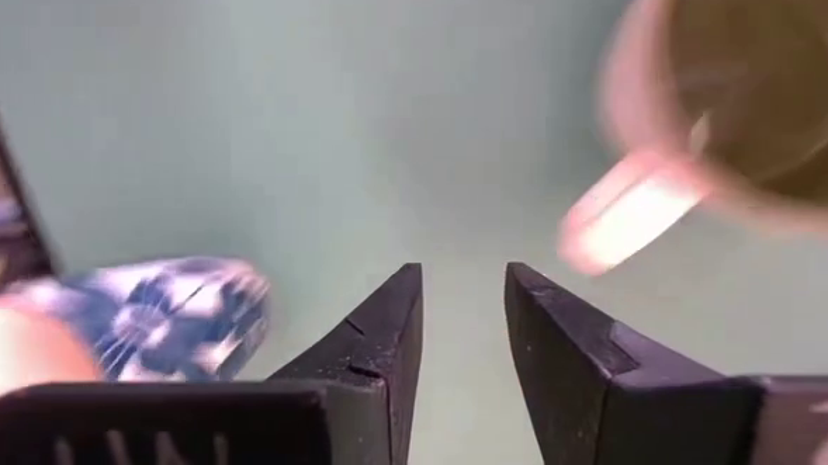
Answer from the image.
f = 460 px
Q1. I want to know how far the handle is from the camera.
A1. From the viewpoint of this photo, the handle is 175 millimeters away.

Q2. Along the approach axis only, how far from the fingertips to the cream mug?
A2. The cream mug lies ahead of the gripper tips, along the gripper axis, by 89 millimeters.

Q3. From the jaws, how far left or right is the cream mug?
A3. The horizontal offset in the image from the tool tip to the cream mug is 115 millimeters to the right.

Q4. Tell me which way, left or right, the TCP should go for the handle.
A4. Relative to my fingers, the handle is on my right.

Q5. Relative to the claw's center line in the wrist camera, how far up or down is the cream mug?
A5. In the wrist camera image, the vertical offset of the cream mug from the gripper's pointing line is 27 millimeters up.

